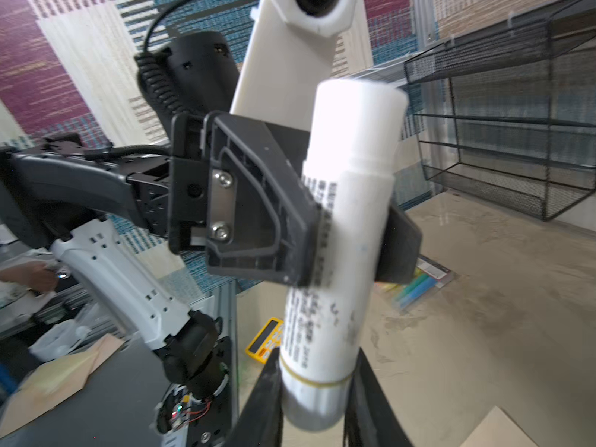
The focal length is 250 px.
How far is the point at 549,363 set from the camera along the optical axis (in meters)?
0.312

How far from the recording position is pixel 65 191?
0.282m

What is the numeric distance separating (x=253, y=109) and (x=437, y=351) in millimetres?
423

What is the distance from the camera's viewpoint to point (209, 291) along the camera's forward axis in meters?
0.769

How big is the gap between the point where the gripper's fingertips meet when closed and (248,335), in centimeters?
51.1

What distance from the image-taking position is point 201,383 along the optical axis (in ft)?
1.431

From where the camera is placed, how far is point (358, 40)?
25.28 inches

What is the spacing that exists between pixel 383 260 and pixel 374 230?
0.012 meters

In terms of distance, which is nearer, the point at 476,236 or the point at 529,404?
the point at 529,404

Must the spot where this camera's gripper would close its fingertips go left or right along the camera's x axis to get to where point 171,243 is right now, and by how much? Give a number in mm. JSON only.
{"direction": "left", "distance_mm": 68}

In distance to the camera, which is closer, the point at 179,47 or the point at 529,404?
the point at 179,47

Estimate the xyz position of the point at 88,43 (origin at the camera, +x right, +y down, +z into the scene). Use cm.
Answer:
(-41.7, -33.9, 53.2)

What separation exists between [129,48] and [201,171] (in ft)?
2.014

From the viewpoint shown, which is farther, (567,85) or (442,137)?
(442,137)

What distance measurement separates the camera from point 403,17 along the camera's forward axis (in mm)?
648

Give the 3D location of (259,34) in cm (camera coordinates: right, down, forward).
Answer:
(-1.7, -8.1, 11.6)

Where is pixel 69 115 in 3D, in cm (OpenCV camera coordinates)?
(-47.7, -21.3, 56.3)

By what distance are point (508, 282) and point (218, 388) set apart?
1.798 ft

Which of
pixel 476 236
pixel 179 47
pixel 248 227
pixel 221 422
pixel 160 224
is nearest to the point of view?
pixel 248 227

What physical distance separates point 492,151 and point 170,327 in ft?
2.526

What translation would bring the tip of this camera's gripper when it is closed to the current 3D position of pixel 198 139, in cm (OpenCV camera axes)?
(-5.4, -8.7, 3.0)

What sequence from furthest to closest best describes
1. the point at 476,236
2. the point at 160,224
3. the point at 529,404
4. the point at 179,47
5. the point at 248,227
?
the point at 476,236
the point at 529,404
the point at 160,224
the point at 179,47
the point at 248,227

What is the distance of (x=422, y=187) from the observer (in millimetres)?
825

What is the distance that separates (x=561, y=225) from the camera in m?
0.491

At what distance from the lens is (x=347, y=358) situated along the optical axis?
0.071m

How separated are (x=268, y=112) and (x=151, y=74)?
0.099 metres

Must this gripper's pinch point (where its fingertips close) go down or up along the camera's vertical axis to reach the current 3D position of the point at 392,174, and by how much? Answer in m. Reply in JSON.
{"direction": "up", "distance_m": 0.061}
